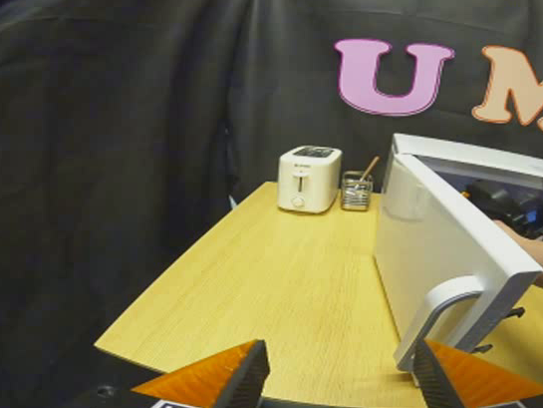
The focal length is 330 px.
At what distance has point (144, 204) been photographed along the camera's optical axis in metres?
0.751

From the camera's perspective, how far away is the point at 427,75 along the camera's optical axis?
27.15 inches

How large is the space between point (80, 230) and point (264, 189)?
0.529m

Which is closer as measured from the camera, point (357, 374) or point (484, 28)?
point (357, 374)

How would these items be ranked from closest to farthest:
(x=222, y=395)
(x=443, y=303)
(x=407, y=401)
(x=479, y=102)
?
(x=222, y=395)
(x=443, y=303)
(x=407, y=401)
(x=479, y=102)

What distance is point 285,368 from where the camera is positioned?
337mm

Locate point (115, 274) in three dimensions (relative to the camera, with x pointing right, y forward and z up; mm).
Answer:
(-397, 707, -184)

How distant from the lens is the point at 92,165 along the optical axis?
0.578 m

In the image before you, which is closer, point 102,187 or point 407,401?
point 407,401

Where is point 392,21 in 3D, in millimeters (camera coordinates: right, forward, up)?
(273, 657, 547)

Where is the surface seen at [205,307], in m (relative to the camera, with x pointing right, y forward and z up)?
(-0.104, 0.446, -0.170)

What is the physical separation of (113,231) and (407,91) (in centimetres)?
82.2

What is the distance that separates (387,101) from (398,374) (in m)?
0.731

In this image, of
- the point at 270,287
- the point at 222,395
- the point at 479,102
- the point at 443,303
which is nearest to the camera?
the point at 222,395

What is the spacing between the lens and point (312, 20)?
724mm

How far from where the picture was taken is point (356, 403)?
0.277 m

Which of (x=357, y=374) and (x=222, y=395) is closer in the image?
(x=222, y=395)

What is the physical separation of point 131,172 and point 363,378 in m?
0.646

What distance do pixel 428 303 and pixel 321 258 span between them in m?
0.376

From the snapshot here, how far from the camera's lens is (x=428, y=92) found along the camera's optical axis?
710 mm

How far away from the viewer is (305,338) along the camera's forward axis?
0.385 meters

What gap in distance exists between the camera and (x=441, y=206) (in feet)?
0.881

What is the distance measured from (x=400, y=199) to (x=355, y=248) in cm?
22.8
